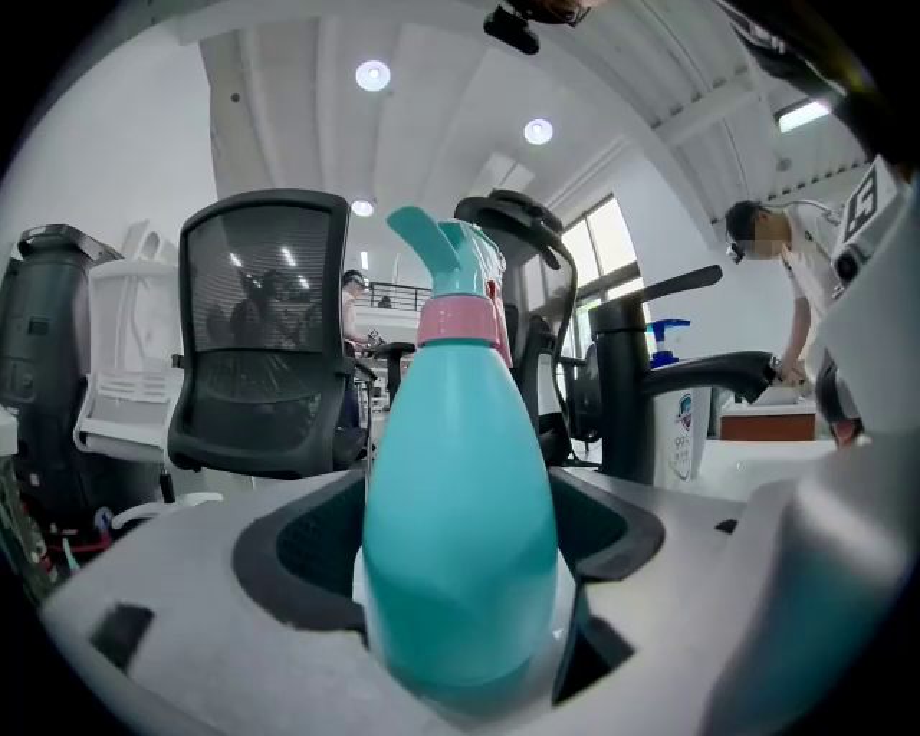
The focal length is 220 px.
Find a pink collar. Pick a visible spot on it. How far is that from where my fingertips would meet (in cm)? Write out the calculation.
Where the fingertips would meet: at (474, 465), depth ≈ 11.0 cm
Pink collar: at (463, 324), depth ≈ 7.8 cm
Ahead = object depth − fingertip depth = 7.8 − 11.0 = -3.2 cm
Right of the fingertips ≈ -0.7 cm
Down from the fingertips ≈ -6.9 cm
Total distance = √(ahead² + right² + down²) = √((-3.2)² + (-0.7)² + (-6.9)²) = 7.6 cm
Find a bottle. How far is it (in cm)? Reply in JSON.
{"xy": [460, 503], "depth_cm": 5.5}
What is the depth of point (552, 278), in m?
0.638
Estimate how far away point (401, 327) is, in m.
5.797
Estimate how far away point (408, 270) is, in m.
5.845
